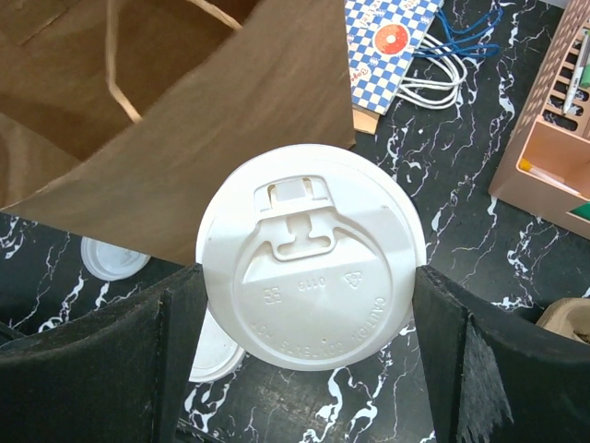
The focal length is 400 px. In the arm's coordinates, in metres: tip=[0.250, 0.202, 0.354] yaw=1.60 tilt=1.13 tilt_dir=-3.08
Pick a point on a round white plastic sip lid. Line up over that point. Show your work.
Round white plastic sip lid: at (311, 253)
Where the gripper would land: (308, 272)
Offset right in the picture: about 0.002 m
Offset up in the picture: about 0.005 m
Picture right, in the arm's axes = (cos(yaw), sin(yaw)) = (cos(1.60), sin(1.60)) = (-0.029, 1.000)
Picture up, in the arm's axes = (-sin(yaw), cos(yaw)) = (-1.000, -0.029)
Move = offset right * picture right + offset up * picture up = 0.002 * (-0.029, 1.000) + 0.005 * (-1.000, -0.029) = (-0.005, 0.002) m
Target = tip + move = (0.250, 0.202) + (-0.005, 0.002) = (0.245, 0.204) m
Distance to move = sqrt((-0.005)^2 + 0.002^2) = 0.005 m
Already lined up (within 0.02 m)? 0.005 < 0.02, so yes
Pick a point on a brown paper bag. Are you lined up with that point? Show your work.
Brown paper bag: at (235, 92)
Where the gripper would land: (308, 272)
Offset right in the picture: about -0.054 m
Offset up in the picture: about 0.124 m
Picture right, in the arm's axes = (cos(yaw), sin(yaw)) = (cos(1.60), sin(1.60)) = (-0.029, 1.000)
Picture up, in the arm's axes = (-sin(yaw), cos(yaw)) = (-1.000, -0.029)
Move = offset right * picture right + offset up * picture up = -0.054 * (-0.029, 1.000) + 0.124 * (-1.000, -0.029) = (-0.122, -0.058) m
Target = tip + move = (0.250, 0.202) + (-0.122, -0.058) = (0.128, 0.144) m
Distance to move = sqrt((-0.122)^2 + (-0.058)^2) = 0.135 m
Lined up (within 0.02 m)? 0.135 >= 0.02, so no
